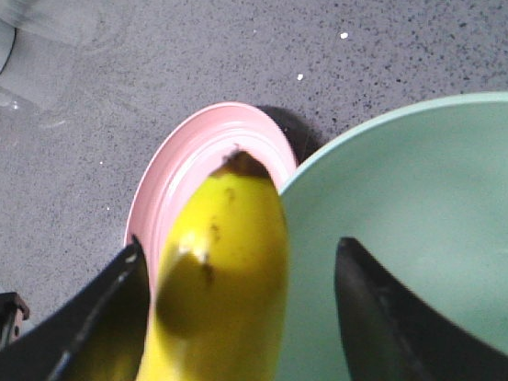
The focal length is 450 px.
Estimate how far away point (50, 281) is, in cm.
54.0
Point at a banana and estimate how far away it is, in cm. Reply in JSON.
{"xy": [218, 316], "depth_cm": 10.4}
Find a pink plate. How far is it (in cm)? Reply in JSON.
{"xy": [224, 127], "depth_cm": 37.3}
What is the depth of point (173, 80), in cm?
48.7
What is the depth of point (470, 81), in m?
0.254
